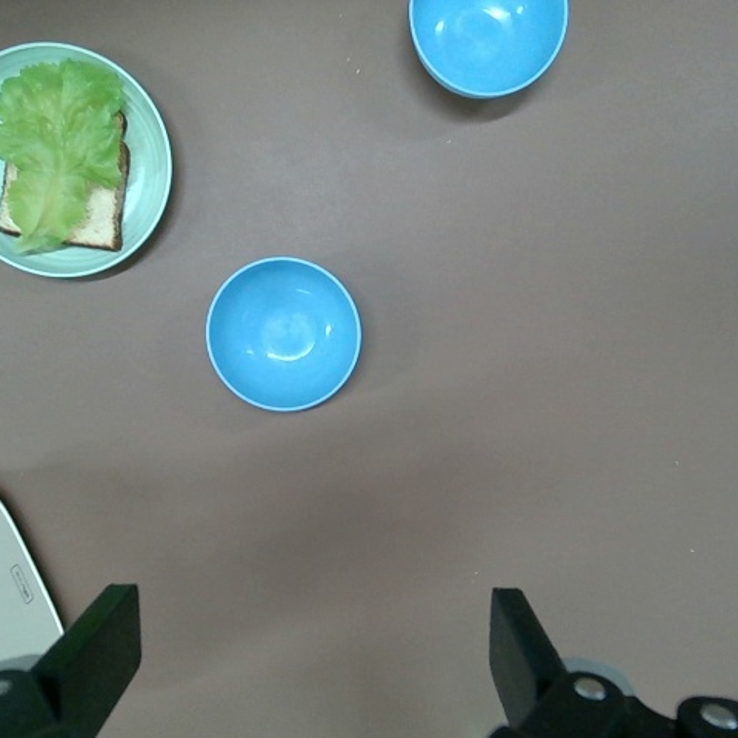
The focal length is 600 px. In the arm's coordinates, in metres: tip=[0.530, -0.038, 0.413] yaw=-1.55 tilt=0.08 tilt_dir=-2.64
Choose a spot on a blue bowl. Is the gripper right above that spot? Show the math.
Blue bowl: pixel (283, 323)
Where the gripper would land: (328, 377)
Error right in the picture ~ -0.042 m
Error up in the picture ~ 0.048 m
Picture right, in the arm's axes = (cos(yaw), sin(yaw)) = (cos(-1.55), sin(-1.55)) = (0.021, -1.000)
Picture up, in the arm's axes = (-sin(yaw), cos(yaw)) = (1.000, 0.021)
Move = error right * picture right + error up * picture up = -0.042 * (0.021, -1.000) + 0.048 * (1.000, 0.021) = (0.047, 0.043) m
Target = tip + move = (0.530, -0.038) + (0.047, 0.043) = (0.577, 0.005) m
Distance to move = sqrt(0.047**2 + 0.043**2) = 0.064 m
Lined up (within 0.02 m)? 0.064 >= 0.02, so no
